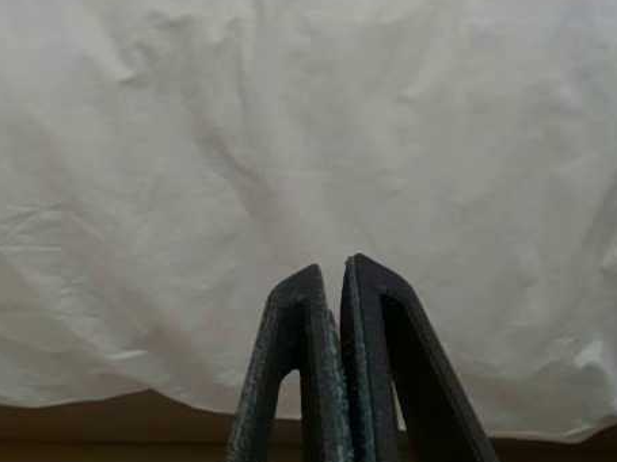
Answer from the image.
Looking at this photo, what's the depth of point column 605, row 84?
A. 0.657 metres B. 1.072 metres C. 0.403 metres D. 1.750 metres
A. 0.657 metres
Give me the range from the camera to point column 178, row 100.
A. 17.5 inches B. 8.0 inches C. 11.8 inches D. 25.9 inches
D. 25.9 inches
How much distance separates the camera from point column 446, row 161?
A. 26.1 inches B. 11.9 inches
A. 26.1 inches
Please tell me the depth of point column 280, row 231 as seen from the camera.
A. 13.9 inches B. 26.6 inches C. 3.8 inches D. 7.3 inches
B. 26.6 inches
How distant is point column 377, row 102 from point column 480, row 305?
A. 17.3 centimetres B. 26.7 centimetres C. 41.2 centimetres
A. 17.3 centimetres
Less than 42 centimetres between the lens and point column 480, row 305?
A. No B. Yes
A. No
